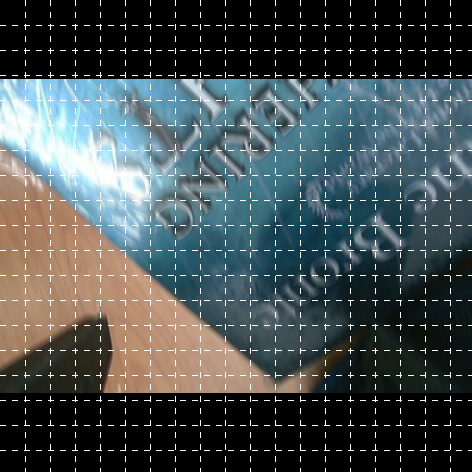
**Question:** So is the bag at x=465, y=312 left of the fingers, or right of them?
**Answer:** right

